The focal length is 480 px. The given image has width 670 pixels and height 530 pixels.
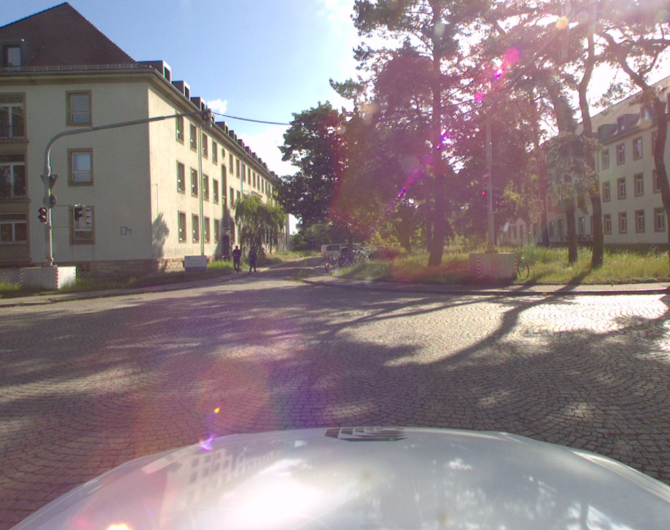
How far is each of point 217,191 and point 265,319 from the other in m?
35.7

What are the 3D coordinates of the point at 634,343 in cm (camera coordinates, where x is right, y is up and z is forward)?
(437, -112, 687)

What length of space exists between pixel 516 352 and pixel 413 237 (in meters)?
51.8

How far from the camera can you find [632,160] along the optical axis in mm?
46008

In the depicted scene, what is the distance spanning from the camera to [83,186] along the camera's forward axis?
96.2ft

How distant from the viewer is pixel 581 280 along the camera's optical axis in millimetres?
15873

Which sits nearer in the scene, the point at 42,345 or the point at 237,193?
the point at 42,345

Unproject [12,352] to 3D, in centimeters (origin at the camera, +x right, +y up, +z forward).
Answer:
(-517, -137, 811)

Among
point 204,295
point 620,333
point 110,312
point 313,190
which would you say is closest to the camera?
point 620,333

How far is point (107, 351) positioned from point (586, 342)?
731 cm

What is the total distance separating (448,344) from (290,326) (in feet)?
10.8

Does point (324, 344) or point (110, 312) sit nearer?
point (324, 344)

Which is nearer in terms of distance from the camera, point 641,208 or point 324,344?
point 324,344

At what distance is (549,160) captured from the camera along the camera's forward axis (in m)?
19.0

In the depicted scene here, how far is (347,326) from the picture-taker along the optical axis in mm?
9137

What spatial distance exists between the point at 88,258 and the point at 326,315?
23.9 metres

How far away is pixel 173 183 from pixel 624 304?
29.1 metres

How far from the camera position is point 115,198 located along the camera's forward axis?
29.3m

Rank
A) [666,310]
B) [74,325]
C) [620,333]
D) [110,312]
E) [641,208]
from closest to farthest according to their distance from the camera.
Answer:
[620,333], [666,310], [74,325], [110,312], [641,208]

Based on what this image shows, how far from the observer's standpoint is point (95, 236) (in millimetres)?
29396

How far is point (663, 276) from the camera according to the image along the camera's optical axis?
617 inches

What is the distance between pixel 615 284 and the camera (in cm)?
1522

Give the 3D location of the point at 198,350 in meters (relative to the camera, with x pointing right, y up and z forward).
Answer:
(-2.06, -1.27, 7.53)
